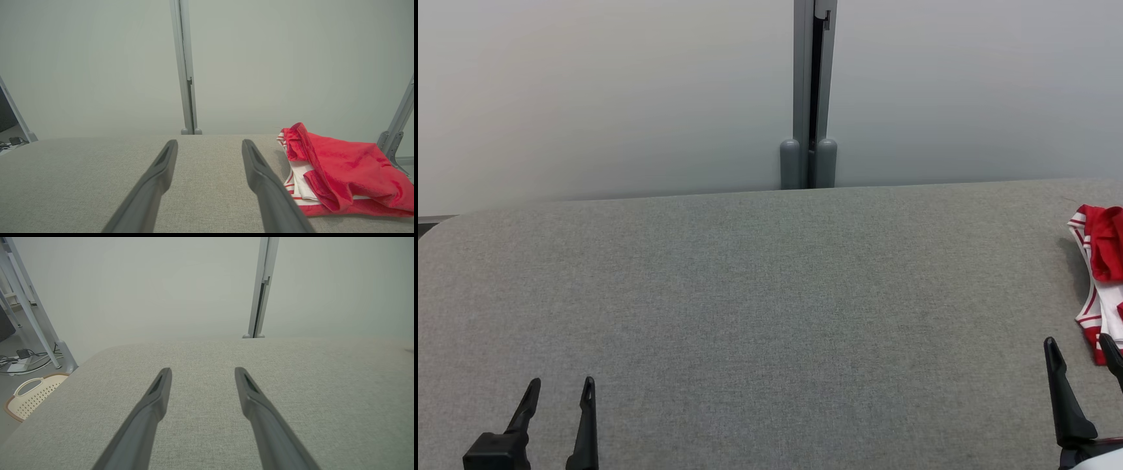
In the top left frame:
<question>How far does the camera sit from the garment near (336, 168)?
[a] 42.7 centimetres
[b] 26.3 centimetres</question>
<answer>[b] 26.3 centimetres</answer>
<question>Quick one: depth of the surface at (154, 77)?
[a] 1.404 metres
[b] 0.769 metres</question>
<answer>[b] 0.769 metres</answer>
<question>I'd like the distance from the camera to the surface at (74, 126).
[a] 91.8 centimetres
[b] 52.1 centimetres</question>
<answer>[a] 91.8 centimetres</answer>
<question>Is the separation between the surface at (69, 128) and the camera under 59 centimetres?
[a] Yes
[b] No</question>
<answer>[b] No</answer>
